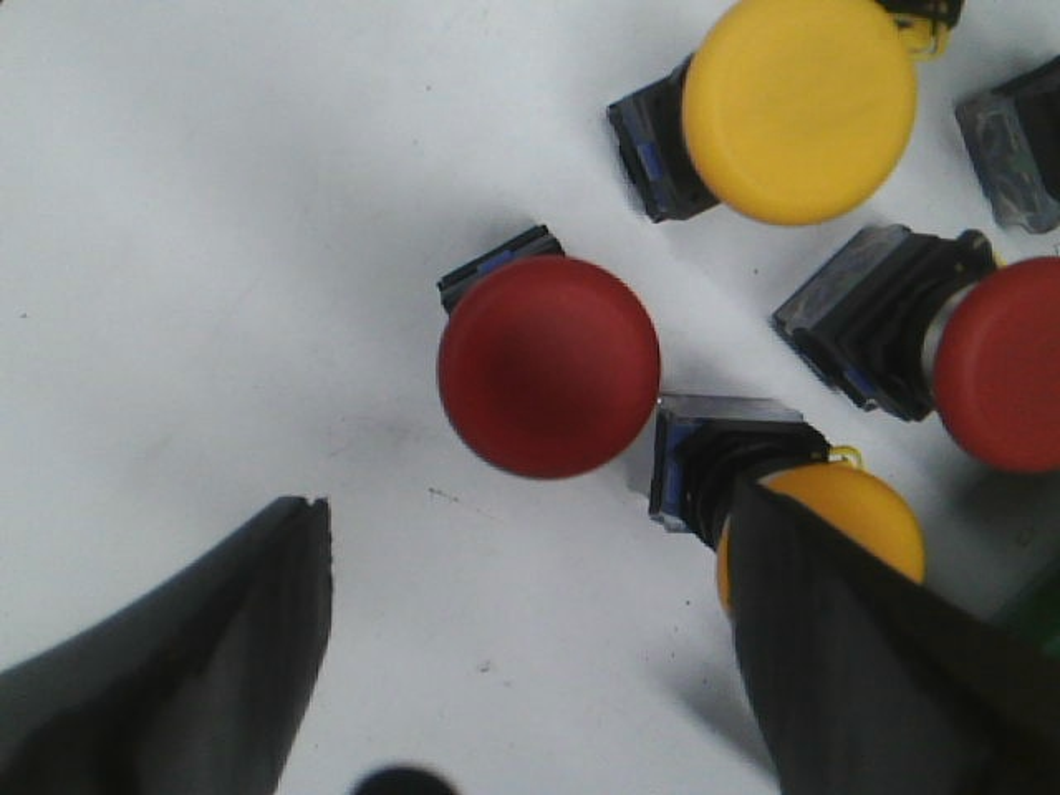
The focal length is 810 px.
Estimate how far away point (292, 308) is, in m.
0.21
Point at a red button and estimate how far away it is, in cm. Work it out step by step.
Pixel: (550, 343)
Opposite edges: (438, 367), (660, 367)
Span in the image = 660 − 438 = 222 px
True span ≈ 3.8 cm
Depth = focal length × true span / span in the image = 810 × 3.8 / 222 = 13.9 cm
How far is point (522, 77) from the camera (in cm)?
20.1
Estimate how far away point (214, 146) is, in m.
0.20
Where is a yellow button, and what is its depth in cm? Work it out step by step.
Pixel: (800, 86)
Opposite edges: (683, 112), (913, 112)
Span in the image = 913 − 683 = 230 px
True span ≈ 3.8 cm
Depth = focal length × true span / span in the image = 810 × 3.8 / 230 = 13.4 cm
